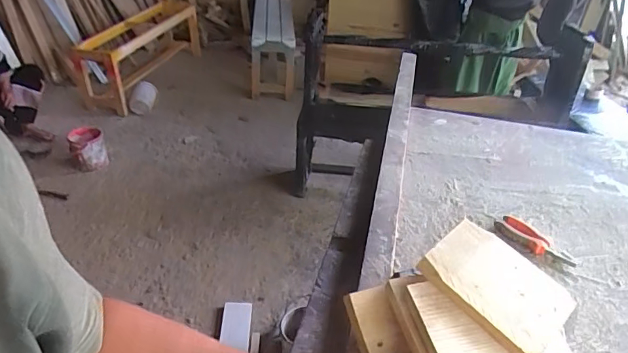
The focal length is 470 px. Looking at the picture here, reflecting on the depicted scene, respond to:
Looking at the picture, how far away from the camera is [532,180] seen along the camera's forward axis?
3.741 ft

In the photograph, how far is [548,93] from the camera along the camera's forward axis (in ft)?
7.153

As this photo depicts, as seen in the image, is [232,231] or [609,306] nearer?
[609,306]

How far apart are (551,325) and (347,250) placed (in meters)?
0.380

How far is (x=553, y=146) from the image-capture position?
1.318m

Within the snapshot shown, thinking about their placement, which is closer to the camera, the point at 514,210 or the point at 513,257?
the point at 513,257

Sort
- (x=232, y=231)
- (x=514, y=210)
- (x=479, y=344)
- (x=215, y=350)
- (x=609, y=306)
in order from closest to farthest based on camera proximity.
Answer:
(x=215, y=350), (x=479, y=344), (x=609, y=306), (x=514, y=210), (x=232, y=231)

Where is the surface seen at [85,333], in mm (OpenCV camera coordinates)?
(-185, 127, 372)

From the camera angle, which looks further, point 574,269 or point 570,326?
point 574,269

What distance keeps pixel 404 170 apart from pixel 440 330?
56.7 centimetres

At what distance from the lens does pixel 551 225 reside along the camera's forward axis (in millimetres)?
1000

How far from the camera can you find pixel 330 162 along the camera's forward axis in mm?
2808

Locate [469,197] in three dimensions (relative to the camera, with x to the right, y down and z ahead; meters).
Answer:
(0.353, 0.047, 1.073)

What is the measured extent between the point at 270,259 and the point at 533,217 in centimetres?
135.9

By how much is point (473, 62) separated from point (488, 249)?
1.704 m

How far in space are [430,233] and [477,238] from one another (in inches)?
9.66

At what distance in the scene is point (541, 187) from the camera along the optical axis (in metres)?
1.117

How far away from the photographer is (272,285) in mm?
2042

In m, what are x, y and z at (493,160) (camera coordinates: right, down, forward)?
(0.460, -0.041, 1.215)

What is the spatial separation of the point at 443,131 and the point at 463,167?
0.201 metres

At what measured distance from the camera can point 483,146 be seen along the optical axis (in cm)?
127.9

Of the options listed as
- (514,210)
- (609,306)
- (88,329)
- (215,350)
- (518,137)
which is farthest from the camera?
(518,137)

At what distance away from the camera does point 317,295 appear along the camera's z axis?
83.4cm
